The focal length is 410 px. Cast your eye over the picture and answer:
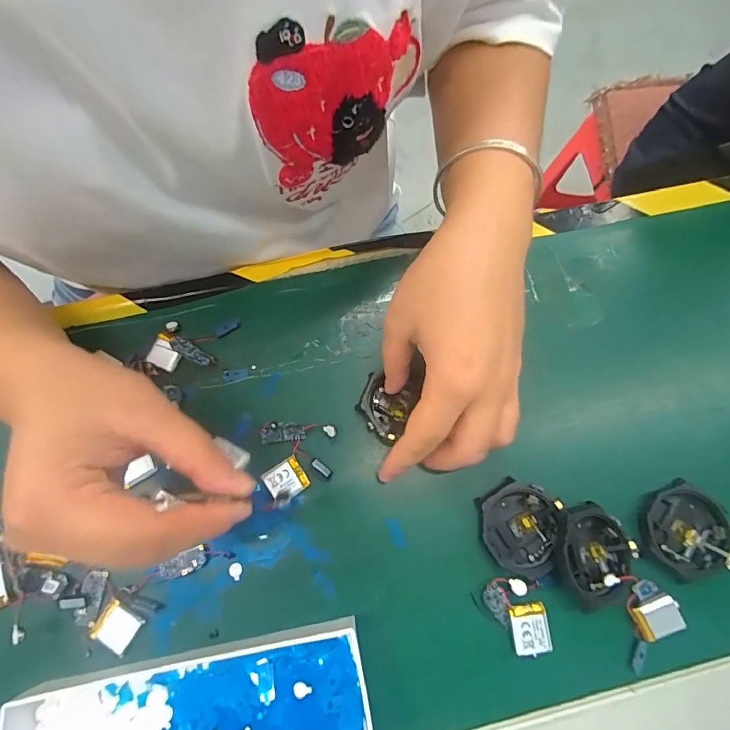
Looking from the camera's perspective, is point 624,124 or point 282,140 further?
point 624,124

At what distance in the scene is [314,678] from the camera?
0.222 m

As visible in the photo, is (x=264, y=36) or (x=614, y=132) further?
(x=614, y=132)

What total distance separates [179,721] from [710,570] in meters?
0.305

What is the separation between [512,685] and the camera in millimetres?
227

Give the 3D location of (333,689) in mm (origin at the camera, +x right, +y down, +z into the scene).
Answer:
(-17, 173, 220)

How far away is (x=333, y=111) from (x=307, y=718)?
0.310 meters

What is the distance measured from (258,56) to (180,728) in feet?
1.069

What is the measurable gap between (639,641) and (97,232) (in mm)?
372

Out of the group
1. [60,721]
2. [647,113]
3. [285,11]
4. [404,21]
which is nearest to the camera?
[285,11]

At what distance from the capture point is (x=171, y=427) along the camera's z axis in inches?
6.96

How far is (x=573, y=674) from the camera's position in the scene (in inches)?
9.08

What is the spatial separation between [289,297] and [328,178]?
0.083m

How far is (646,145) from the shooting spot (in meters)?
0.593

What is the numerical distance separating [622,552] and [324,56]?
302mm

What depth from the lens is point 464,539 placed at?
0.832ft

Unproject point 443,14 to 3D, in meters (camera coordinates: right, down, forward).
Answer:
(0.041, -0.183, 0.215)

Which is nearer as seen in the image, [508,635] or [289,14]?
[289,14]

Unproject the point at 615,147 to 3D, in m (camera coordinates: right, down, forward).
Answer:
(0.434, -0.376, 0.714)

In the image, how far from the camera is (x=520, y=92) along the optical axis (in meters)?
0.246

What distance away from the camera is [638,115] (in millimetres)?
715

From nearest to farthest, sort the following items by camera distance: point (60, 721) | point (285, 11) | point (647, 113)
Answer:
point (285, 11) < point (60, 721) < point (647, 113)

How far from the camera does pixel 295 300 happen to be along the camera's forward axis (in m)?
0.296
